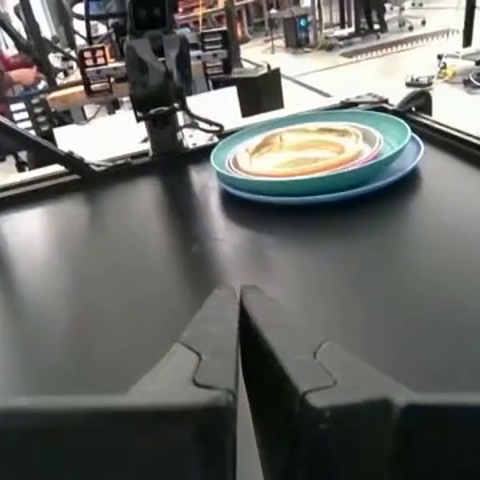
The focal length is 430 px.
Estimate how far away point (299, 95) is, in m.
3.88
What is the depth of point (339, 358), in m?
0.07
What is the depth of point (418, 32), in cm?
471.9
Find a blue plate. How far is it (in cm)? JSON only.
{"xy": [343, 179], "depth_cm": 46.7}
